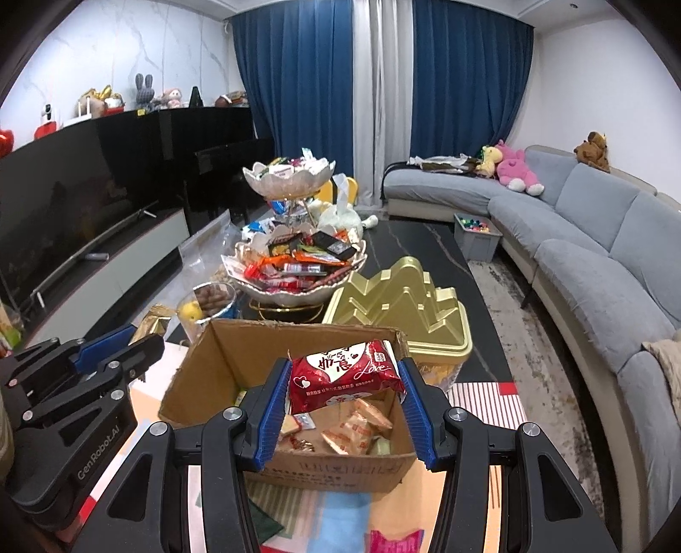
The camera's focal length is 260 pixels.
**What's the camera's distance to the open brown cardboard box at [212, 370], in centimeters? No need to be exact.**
29 centimeters or so.

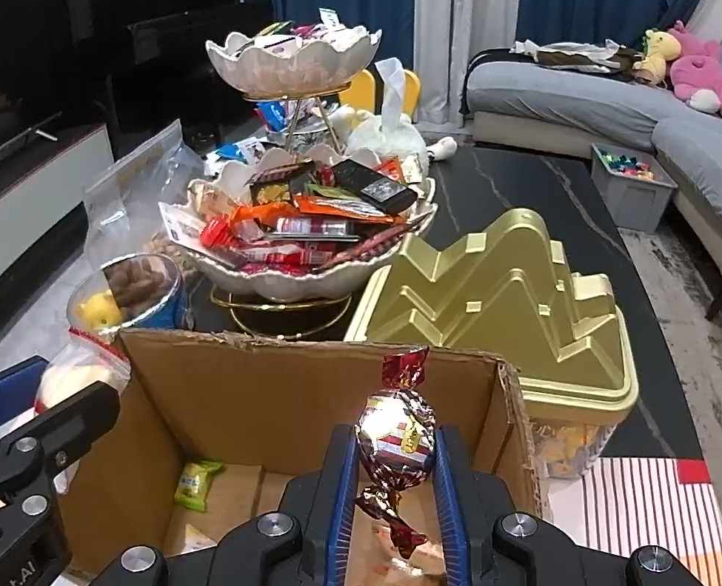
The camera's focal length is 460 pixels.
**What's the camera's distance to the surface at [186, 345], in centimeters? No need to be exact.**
25 centimeters or so.

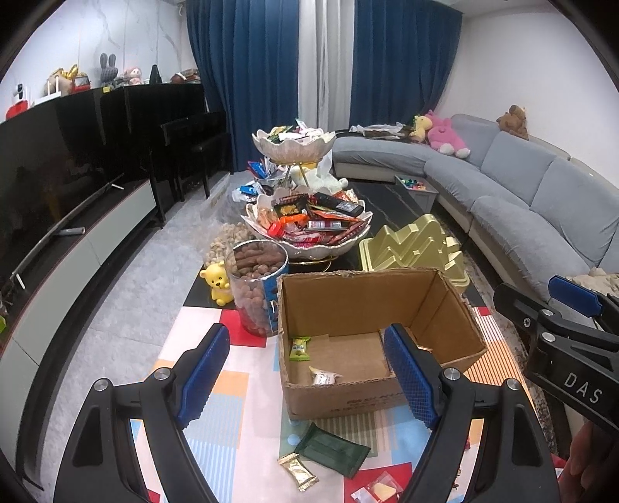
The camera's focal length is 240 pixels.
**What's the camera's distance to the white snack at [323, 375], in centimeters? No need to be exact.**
33 centimeters or so.

